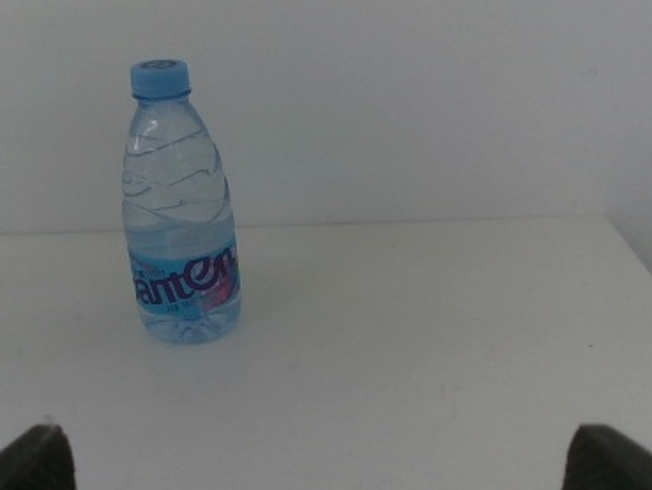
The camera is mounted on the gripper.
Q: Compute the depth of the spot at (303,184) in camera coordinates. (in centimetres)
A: Approximately 65.3 centimetres.
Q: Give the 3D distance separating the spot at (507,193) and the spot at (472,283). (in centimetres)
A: Approximately 12.5 centimetres.
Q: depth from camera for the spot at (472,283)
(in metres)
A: Approximately 0.560 metres.
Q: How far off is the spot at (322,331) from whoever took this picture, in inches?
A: Approximately 19.8 inches.
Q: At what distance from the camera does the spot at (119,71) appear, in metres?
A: Approximately 0.609 metres.
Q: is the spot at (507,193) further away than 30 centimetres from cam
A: Yes.
